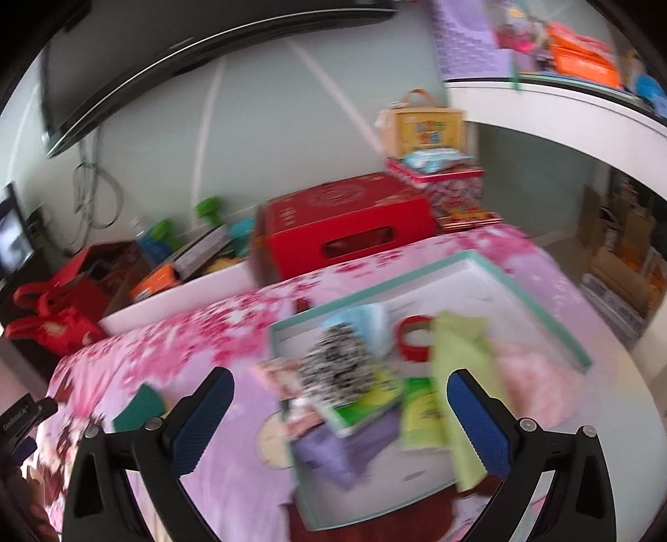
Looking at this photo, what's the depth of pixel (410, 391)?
19.9 cm.
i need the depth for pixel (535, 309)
23.6 cm.
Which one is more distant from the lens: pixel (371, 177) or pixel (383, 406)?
Pixel (371, 177).
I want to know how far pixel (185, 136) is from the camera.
49.1 cm.
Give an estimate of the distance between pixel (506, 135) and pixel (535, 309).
81.4 cm.
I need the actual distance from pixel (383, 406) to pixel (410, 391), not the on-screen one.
2.7 cm.
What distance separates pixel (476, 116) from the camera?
45.7 cm.
